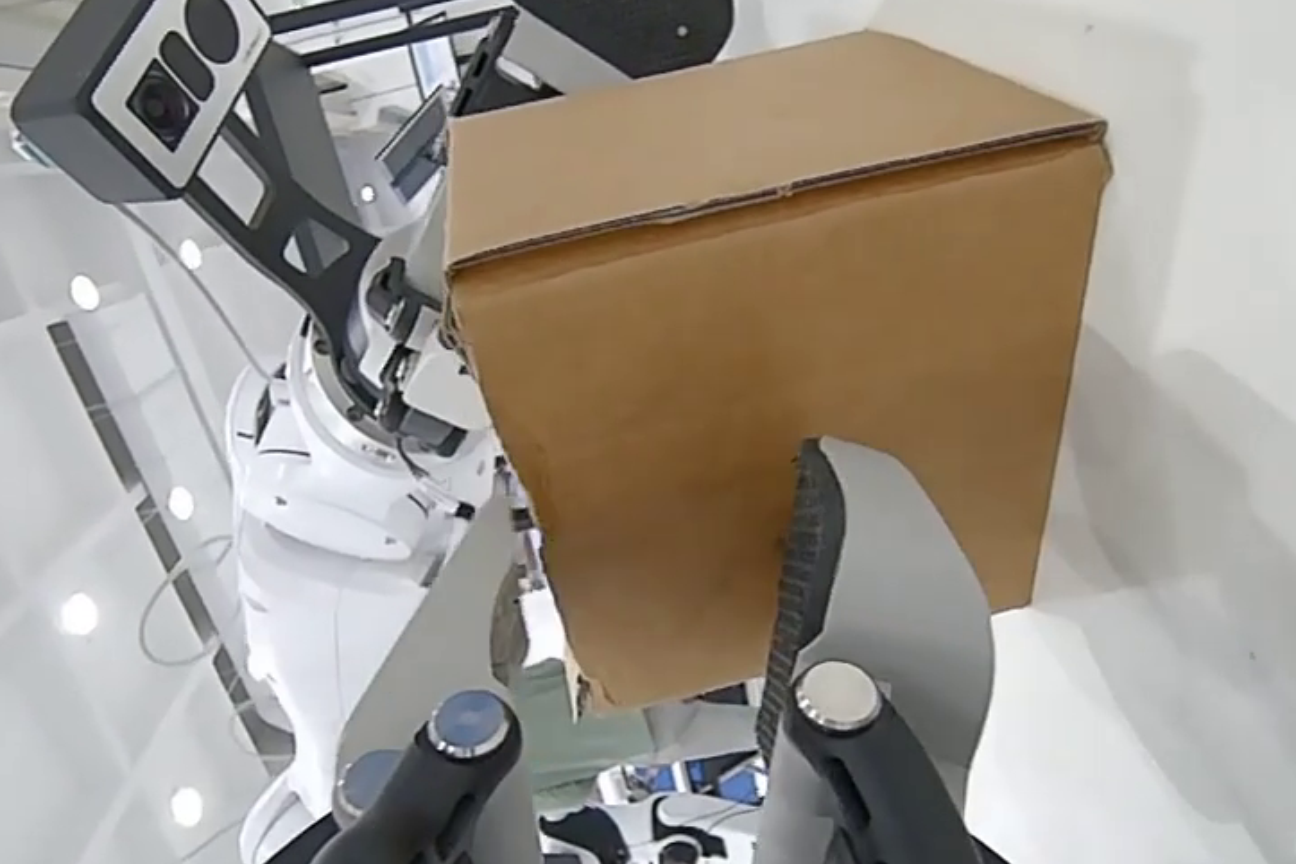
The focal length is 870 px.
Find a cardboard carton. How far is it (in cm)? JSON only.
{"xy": [698, 273], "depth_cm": 10.6}
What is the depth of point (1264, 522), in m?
0.088
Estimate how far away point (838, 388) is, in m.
0.118
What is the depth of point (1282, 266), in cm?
7.7
